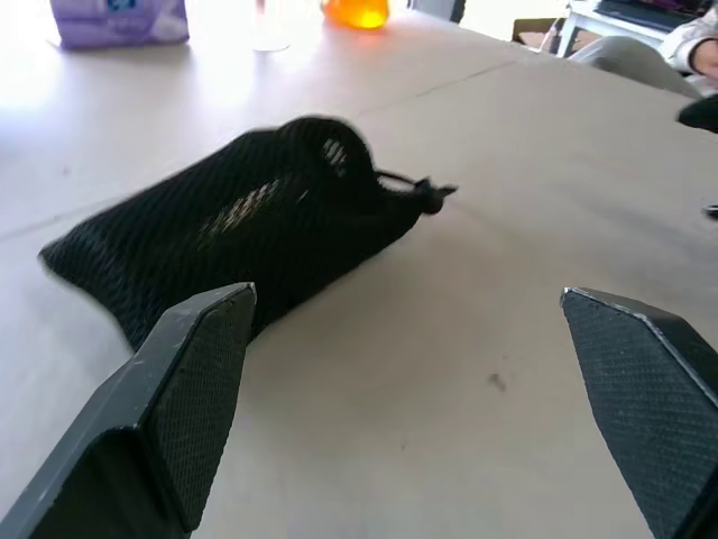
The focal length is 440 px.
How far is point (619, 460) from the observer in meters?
0.079

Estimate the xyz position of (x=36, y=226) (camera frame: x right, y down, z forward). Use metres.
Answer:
(-0.148, -0.021, 0.200)

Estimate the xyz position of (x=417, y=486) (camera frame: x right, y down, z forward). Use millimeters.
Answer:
(18, 65, 132)

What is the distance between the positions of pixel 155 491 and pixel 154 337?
0.024 metres

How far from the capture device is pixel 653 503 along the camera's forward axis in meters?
0.069

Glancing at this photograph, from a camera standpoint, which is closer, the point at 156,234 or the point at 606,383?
the point at 606,383

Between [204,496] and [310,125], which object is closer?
[204,496]

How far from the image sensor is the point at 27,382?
14.3 cm

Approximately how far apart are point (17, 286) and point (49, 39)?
0.322 metres

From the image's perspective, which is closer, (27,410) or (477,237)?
(27,410)

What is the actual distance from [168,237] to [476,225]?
15.9cm

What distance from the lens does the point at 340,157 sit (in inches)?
8.08

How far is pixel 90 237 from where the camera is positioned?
151mm

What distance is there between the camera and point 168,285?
15.1cm

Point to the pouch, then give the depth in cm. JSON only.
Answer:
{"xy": [247, 231], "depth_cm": 17.0}

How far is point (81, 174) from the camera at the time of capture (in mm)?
235

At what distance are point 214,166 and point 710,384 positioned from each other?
165 millimetres

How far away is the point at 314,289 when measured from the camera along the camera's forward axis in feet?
0.623
